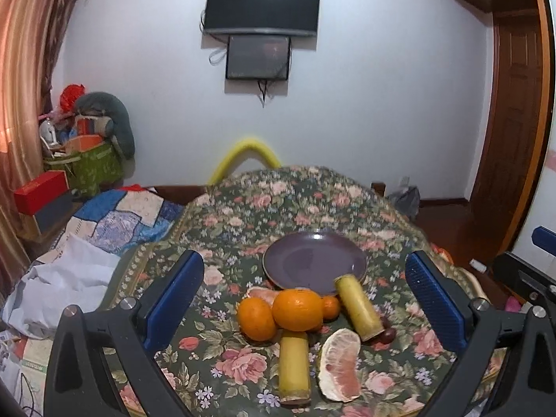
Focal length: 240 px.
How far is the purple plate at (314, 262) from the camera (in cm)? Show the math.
Physical span ≈ 19.5 cm
Edge pixels: (264, 252), (366, 270)
Span in pixels = √((366 − 264)² + (270 − 252)²) = 104 px
Distance = focal length × physical span ÷ span in pixels = 240 × 19.5 ÷ 104 = 45.0 cm
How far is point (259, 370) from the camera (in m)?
0.224
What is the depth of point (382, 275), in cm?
41.6
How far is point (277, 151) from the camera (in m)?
1.650
